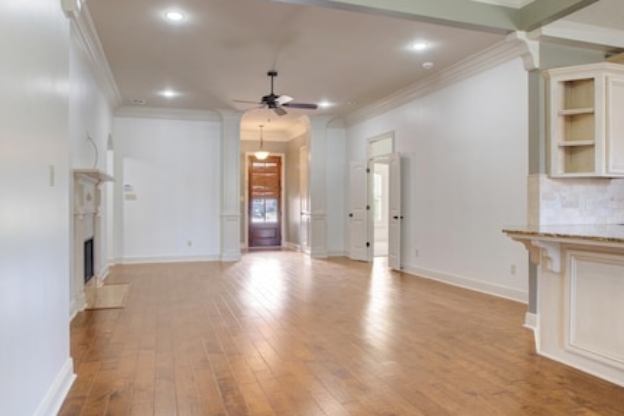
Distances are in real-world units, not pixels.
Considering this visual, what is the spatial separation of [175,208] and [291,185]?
415 cm

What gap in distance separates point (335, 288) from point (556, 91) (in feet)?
11.1

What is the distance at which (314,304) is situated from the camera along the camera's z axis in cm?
495

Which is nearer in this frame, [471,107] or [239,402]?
[239,402]

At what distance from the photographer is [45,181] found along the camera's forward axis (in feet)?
7.18

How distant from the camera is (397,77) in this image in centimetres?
658

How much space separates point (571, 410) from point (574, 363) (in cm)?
78

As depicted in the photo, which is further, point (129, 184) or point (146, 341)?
point (129, 184)

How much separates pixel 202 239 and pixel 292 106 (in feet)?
12.1

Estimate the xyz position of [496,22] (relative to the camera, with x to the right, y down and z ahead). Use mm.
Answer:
(1554, -1573, 3882)

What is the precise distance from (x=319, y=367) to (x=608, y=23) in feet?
12.9

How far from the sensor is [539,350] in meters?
3.41

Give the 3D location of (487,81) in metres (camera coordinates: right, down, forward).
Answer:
(2.16, -1.56, 5.65)

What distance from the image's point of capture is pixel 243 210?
11754 mm

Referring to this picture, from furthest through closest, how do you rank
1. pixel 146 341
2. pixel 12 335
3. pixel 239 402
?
pixel 146 341 → pixel 239 402 → pixel 12 335

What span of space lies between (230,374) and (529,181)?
310 centimetres

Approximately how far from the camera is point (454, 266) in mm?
6237

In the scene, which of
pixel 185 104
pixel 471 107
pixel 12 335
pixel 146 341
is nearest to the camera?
pixel 12 335

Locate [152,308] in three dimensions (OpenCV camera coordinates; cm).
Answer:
(-172, 108, 464)

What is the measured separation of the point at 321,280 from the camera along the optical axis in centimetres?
653

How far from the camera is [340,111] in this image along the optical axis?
8950 millimetres

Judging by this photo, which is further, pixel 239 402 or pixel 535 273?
pixel 535 273

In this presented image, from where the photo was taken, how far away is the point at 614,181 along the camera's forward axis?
435cm
